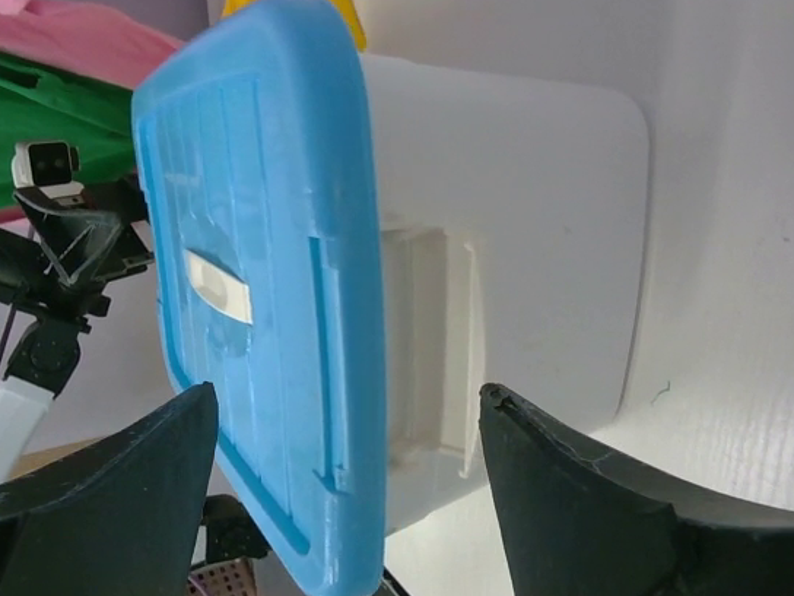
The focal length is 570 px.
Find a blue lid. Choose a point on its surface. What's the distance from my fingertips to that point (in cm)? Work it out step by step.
Where the fingertips would meet: pixel (347, 395), depth: about 14.9 cm
Blue lid: pixel (256, 161), depth: about 21.2 cm
Forward = object depth - fingertip depth = 21.2 - 14.9 = 6.3 cm
Right of the fingertips: about -3.5 cm
Down from the fingertips: about -8.0 cm
Straight-line distance = sqrt(forward^2 + right^2 + down^2) = sqrt(6.3^2 + (-3.5)^2 + (-8.0)^2) = 10.8 cm
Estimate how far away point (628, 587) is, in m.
0.07
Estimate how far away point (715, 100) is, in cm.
23.7
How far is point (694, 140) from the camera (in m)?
0.25
